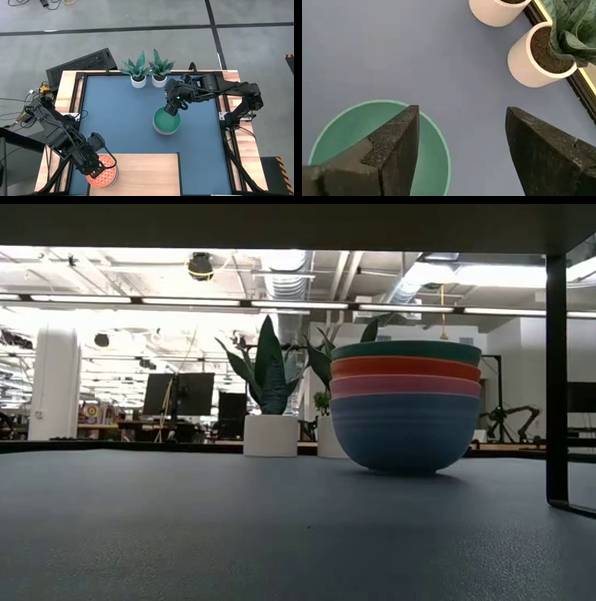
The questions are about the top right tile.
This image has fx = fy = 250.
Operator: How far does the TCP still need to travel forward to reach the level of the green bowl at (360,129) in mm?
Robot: 176 mm
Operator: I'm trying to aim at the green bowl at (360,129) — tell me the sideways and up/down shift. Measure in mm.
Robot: left: 110 mm; down: 121 mm
